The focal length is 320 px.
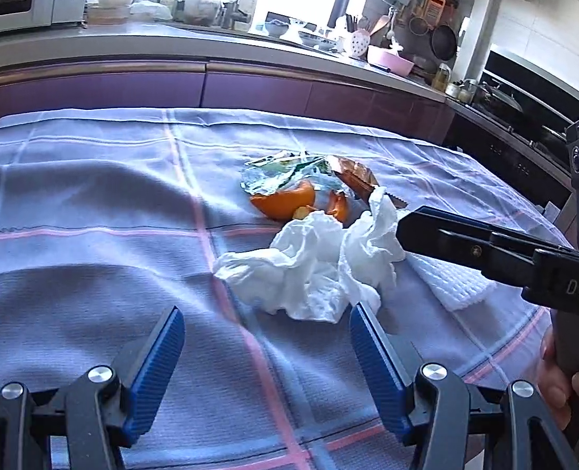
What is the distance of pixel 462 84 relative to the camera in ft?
5.431

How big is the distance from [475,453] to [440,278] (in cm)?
14.4

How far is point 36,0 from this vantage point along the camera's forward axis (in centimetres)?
37.7

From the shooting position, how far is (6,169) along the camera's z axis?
18.5 centimetres

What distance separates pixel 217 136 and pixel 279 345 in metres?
0.273

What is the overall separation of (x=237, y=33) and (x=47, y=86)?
0.814m

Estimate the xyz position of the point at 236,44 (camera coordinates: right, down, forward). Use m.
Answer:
(-0.111, -0.422, 0.621)

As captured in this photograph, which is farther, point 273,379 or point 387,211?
point 387,211

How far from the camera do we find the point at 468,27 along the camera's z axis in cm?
156.2

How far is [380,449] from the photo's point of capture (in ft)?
0.432

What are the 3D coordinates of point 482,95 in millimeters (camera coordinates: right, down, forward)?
(1069, -743, 1421)

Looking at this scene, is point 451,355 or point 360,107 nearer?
point 451,355

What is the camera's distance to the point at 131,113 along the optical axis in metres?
0.346

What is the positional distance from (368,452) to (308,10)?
182.4cm

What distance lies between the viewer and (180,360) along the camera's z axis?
141 mm

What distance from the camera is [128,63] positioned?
49.3 centimetres

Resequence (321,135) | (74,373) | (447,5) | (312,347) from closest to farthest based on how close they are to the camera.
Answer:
1. (74,373)
2. (312,347)
3. (321,135)
4. (447,5)

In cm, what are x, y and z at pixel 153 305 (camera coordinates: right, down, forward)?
(-7.0, 3.7, 15.5)

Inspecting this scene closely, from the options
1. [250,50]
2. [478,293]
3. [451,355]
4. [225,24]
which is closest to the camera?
[451,355]

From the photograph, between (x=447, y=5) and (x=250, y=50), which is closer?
(x=250, y=50)

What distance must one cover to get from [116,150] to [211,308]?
19.8cm

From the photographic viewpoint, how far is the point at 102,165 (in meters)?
0.225

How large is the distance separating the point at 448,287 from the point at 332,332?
0.115 metres
